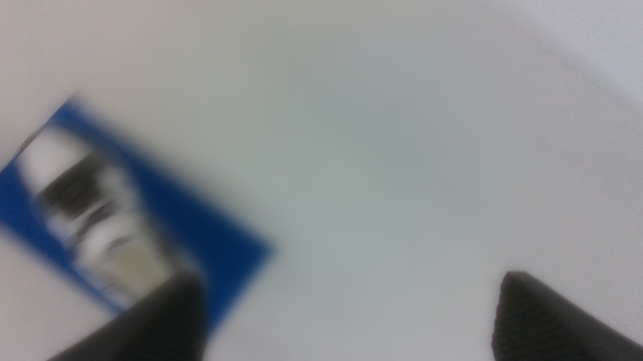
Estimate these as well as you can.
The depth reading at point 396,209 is 40.9 centimeters.
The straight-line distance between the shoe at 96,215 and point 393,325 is 23.1 centimeters.
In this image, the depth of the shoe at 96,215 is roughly 30.4 centimeters.
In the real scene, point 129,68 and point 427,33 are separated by 26.9 centimeters, point to point.
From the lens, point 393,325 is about 38.3 centimeters away.
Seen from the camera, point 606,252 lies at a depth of 42.0 centimeters.
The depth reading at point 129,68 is 40.6 centimeters.
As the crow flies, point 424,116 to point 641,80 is 20.6 centimeters.
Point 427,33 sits 45.7 centimeters from the camera.
